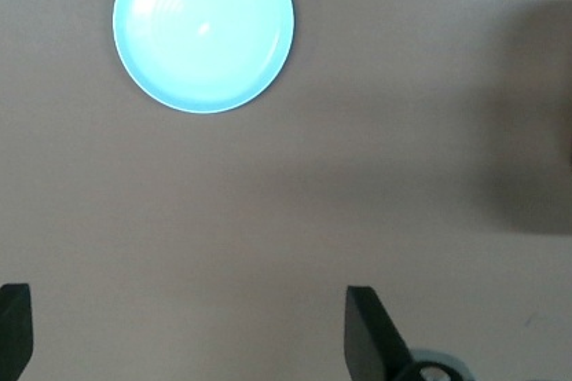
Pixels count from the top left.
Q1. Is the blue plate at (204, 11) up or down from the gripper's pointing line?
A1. up

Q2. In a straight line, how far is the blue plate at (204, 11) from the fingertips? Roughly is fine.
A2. 430 mm

